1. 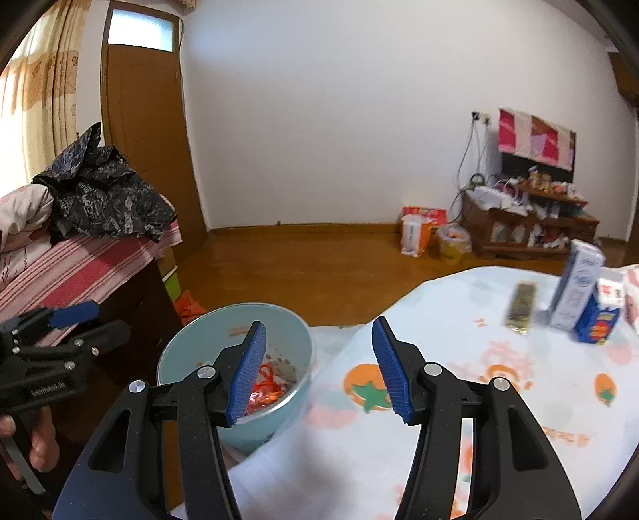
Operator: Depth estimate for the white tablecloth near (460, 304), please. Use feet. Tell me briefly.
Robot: About 1.0 feet from the camera.
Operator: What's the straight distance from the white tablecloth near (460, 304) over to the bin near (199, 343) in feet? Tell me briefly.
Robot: Somewhere around 1.4 feet.
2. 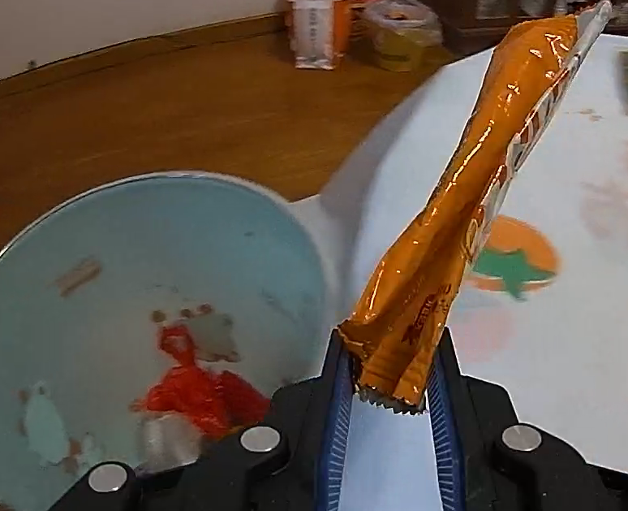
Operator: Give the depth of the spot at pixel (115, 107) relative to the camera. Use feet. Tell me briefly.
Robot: Maybe 5.2 feet.
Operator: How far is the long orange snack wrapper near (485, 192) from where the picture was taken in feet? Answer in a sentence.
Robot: Its depth is about 0.3 feet.
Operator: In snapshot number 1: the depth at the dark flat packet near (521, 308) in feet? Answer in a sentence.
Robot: It's 0.9 feet away.
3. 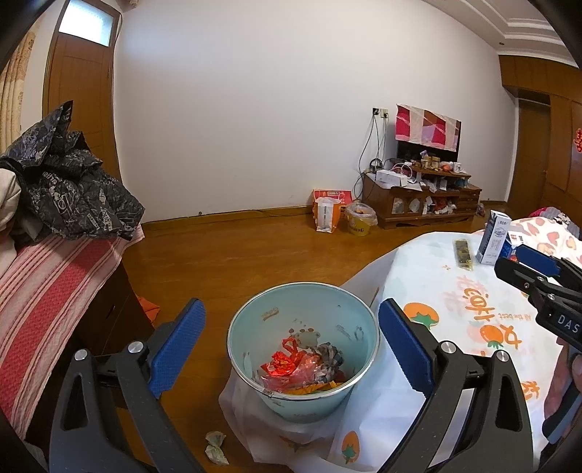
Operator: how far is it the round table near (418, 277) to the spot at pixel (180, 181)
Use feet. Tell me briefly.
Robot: 6.7 feet or so.
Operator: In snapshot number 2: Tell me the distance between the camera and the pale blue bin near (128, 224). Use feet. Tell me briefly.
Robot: Roughly 1.1 feet from the viewpoint.
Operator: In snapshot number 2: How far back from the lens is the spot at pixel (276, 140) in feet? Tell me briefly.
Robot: 4.6 feet from the camera.
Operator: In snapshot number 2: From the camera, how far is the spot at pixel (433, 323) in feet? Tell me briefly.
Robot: 0.3 feet, roughly.
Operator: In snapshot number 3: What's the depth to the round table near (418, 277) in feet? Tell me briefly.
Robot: Depth: 1.3 feet.
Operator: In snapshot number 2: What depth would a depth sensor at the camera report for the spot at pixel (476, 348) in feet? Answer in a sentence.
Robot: I'd estimate 0.6 feet.
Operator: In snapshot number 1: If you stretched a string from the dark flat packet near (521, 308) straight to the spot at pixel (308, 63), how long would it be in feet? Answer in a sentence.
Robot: I get 6.7 feet.
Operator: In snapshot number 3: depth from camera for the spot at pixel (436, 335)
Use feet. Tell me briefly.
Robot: Looks like 0.8 feet.
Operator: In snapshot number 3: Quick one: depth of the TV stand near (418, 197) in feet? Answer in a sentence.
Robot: I'd estimate 6.0 feet.
